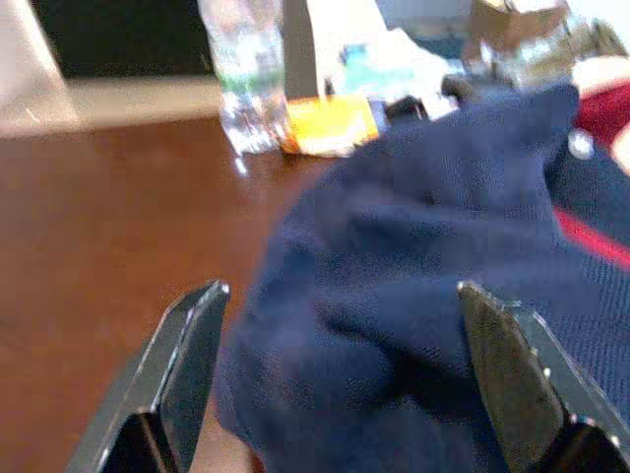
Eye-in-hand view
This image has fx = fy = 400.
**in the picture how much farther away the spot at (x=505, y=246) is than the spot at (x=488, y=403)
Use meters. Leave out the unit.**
0.033

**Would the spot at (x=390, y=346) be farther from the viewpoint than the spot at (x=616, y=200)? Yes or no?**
No.

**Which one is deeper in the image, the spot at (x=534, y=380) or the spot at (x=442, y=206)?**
spot at (x=442, y=206)

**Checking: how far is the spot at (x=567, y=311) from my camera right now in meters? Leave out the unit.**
0.102

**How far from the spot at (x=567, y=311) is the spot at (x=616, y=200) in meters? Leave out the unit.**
0.072

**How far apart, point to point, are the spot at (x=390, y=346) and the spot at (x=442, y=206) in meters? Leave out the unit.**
0.060

